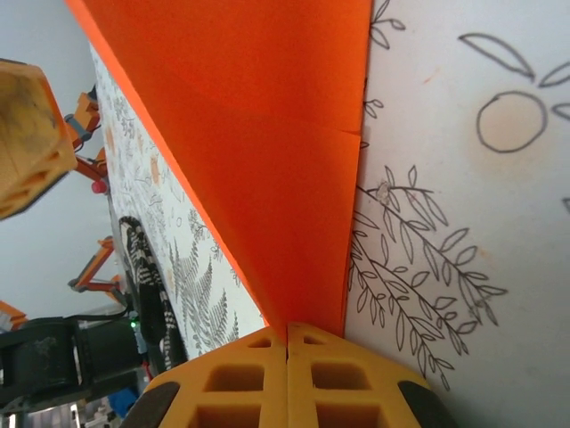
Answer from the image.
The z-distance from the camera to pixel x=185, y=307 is 0.234 m.
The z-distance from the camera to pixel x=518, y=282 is 0.048 m.
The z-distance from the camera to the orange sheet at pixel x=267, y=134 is 0.066 m.
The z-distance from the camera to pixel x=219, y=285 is 0.163 m.
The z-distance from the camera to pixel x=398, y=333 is 0.070 m.
